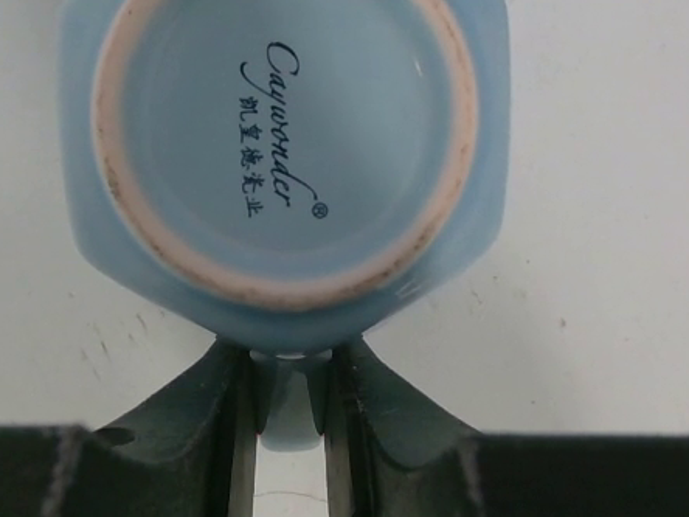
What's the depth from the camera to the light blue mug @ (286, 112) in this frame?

About 0.078 meters.

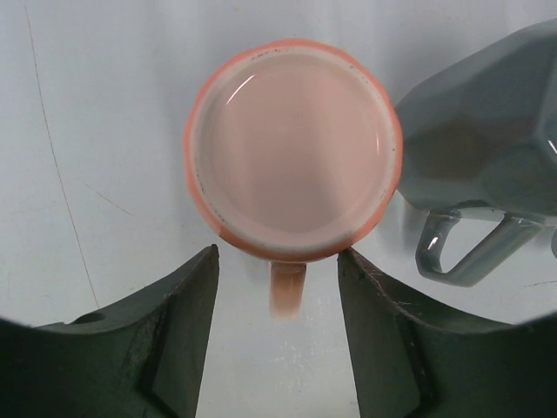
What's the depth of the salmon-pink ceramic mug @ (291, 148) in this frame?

About 0.116 meters.

